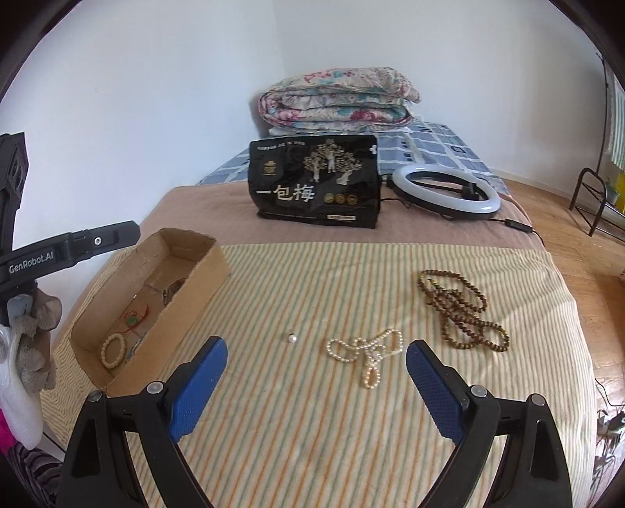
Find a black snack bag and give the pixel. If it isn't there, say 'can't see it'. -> (314, 185)
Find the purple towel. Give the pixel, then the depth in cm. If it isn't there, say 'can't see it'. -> can't see it
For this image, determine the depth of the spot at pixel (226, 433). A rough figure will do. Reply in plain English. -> 19 cm.
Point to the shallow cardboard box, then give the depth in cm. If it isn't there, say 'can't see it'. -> (183, 308), 26 cm
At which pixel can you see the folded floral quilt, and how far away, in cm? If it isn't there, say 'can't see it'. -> (337, 97), 87 cm
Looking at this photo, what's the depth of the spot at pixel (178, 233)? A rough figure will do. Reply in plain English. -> Looks like 35 cm.
